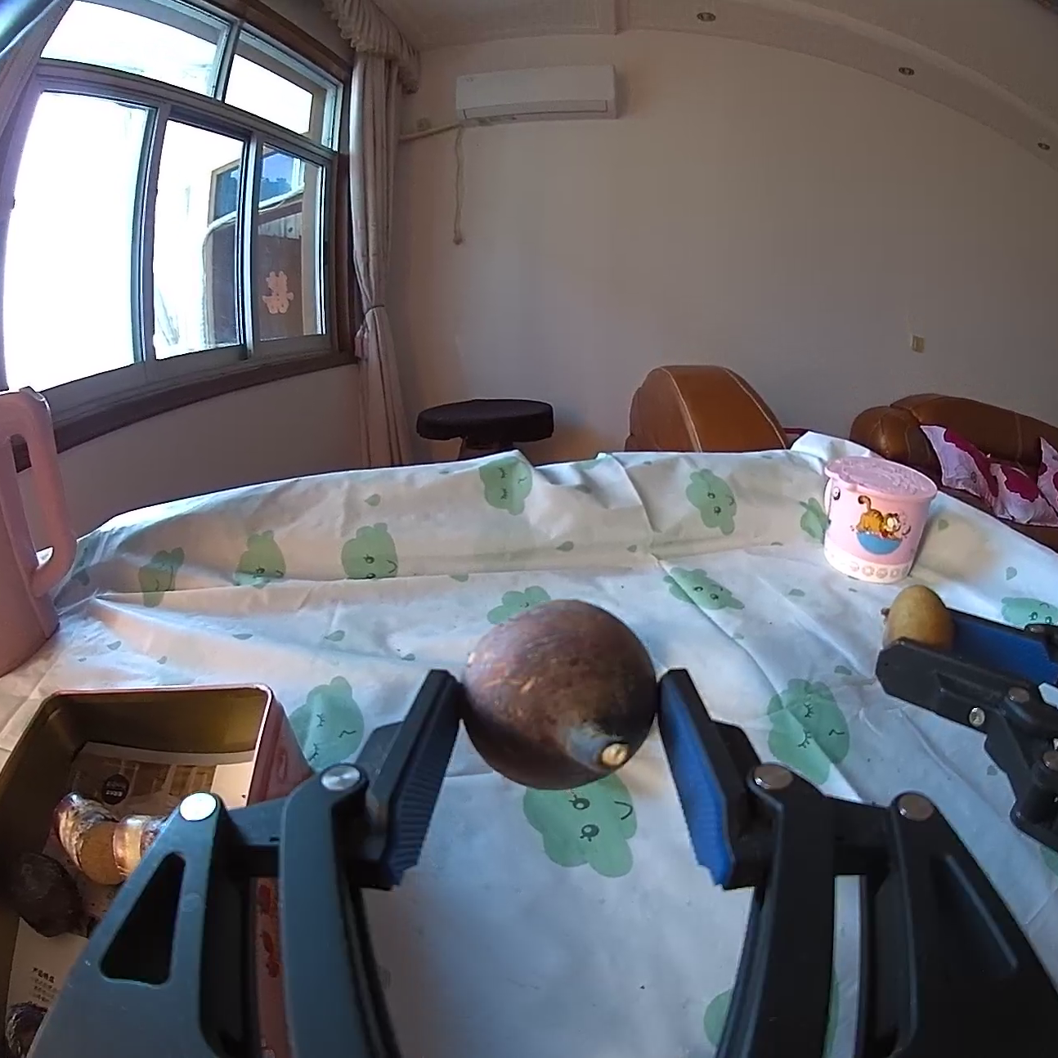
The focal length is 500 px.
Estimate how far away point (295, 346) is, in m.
1.718
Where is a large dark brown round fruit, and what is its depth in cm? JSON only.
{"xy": [560, 683], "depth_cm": 10.2}
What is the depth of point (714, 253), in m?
2.025
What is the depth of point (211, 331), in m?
1.281
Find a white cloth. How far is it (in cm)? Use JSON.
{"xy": [528, 938], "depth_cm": 13.0}
